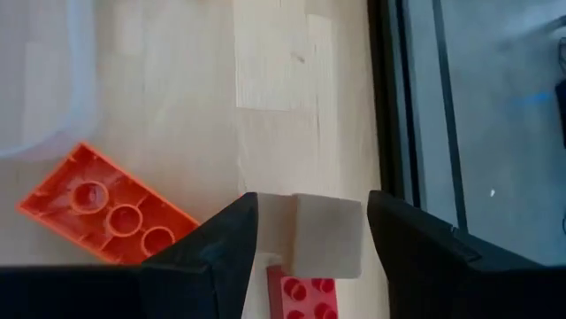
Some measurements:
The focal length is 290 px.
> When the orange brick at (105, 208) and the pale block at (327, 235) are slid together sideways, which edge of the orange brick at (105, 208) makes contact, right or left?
right
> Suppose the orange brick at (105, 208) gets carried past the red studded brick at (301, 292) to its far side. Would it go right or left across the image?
right
